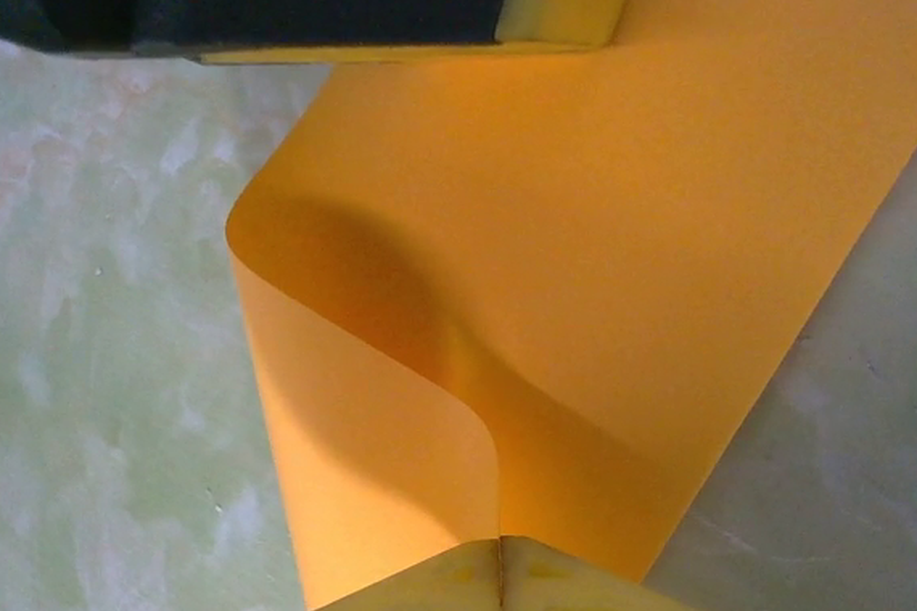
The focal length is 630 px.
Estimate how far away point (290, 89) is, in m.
0.13
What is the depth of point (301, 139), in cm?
12.2
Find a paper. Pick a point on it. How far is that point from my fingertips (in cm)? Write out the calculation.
Where the fingertips would meet: at (500, 571), depth: about 9.3 cm
Paper: at (533, 275), depth: about 10.3 cm
Ahead = object depth - fingertip depth = 10.3 - 9.3 = 1.0 cm
Right of the fingertips: about 0.6 cm
Down from the fingertips: about -4.5 cm
Straight-line distance = sqrt(ahead^2 + right^2 + down^2) = sqrt(1.0^2 + 0.6^2 + (-4.5)^2) = 4.6 cm
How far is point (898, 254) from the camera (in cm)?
8.5
